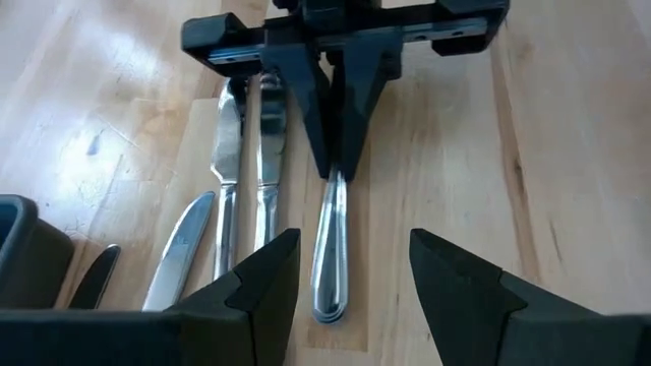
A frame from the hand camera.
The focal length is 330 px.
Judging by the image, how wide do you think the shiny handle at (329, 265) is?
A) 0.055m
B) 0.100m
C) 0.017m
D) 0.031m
C
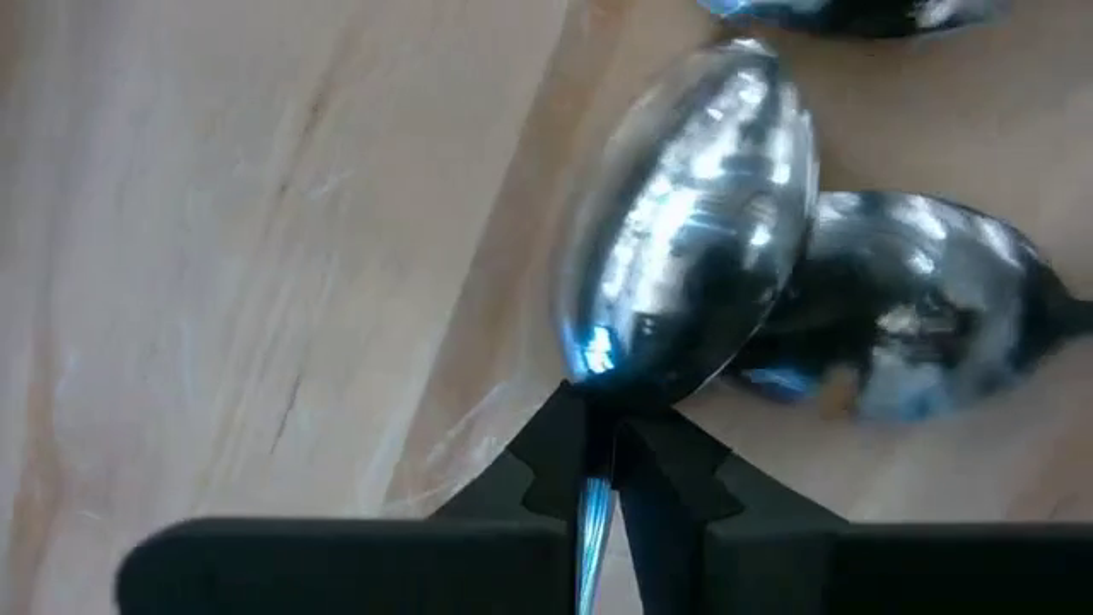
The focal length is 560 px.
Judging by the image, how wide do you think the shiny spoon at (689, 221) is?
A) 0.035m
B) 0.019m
A
